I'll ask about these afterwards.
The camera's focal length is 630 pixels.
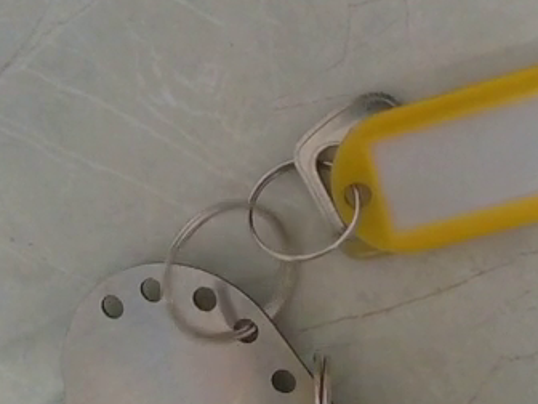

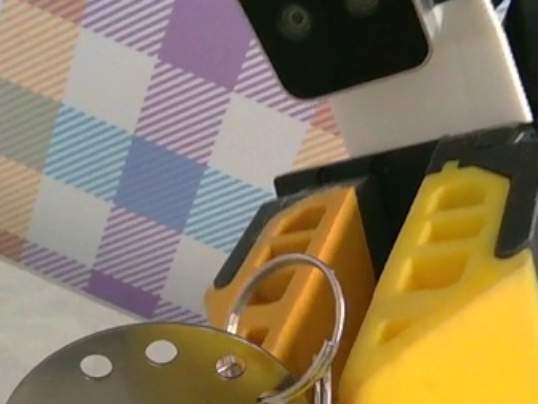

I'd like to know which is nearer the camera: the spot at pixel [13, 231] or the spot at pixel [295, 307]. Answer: spot at pixel [295, 307]
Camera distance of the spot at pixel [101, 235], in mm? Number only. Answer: 758
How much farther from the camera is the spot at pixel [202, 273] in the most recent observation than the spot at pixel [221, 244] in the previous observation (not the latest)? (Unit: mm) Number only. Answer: 637
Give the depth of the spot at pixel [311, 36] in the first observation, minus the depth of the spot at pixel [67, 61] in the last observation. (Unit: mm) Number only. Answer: -604
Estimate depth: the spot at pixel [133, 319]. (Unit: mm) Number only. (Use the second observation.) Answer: 687
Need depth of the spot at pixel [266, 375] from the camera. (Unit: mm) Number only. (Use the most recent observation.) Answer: 100
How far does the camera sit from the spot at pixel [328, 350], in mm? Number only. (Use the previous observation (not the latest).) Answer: 106
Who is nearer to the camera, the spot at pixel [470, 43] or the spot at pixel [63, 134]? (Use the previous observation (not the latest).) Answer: spot at pixel [470, 43]
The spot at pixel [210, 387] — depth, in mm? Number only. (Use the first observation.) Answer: 113
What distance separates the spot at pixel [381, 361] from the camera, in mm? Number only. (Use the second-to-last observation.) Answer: 104
